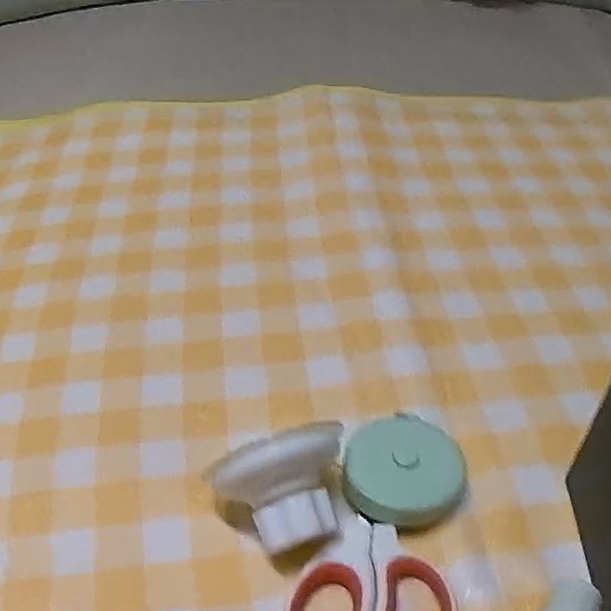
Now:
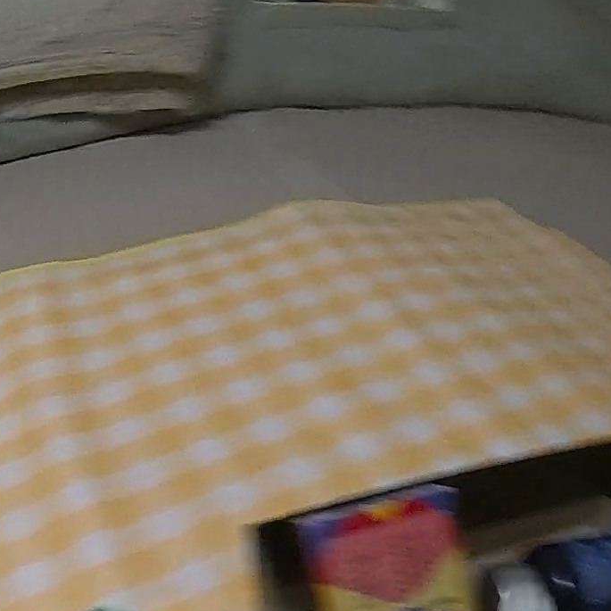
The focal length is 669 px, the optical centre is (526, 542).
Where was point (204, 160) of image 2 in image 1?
[518, 37]
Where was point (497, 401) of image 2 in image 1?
out of view
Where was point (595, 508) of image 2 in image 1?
out of view
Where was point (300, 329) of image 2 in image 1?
out of view
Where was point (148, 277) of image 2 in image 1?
[469, 128]
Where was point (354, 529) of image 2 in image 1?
out of view
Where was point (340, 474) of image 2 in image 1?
out of view
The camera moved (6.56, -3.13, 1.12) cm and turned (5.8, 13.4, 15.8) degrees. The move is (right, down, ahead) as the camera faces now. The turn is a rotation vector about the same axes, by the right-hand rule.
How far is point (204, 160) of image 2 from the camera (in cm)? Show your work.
In image 1: (518, 37)
Lens distortion: too large to triangulate
Depth by eye ≈ 57.8 cm
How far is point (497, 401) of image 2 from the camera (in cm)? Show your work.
In image 1: out of view, so can't triangulate
Depth by eye ≈ 42.8 cm
